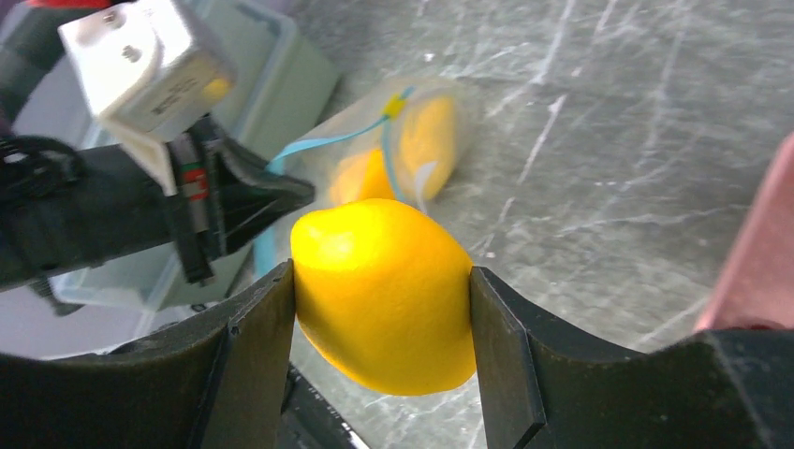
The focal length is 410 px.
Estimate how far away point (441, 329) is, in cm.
13.4
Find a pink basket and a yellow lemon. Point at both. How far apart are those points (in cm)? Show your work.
Pink basket: pixel (751, 304), depth ≈ 29.8 cm
Yellow lemon: pixel (381, 262), depth ≈ 12.8 cm
Offset across the image ≈ 26.9 cm
Depth offset = 29.8 − 12.8 = 17.0 cm
Straight-line distance = √(offset across the image² + depth offset²) = √(26.9² + 17.0²) = 31.8 cm
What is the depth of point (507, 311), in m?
0.10
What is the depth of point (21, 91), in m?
0.45
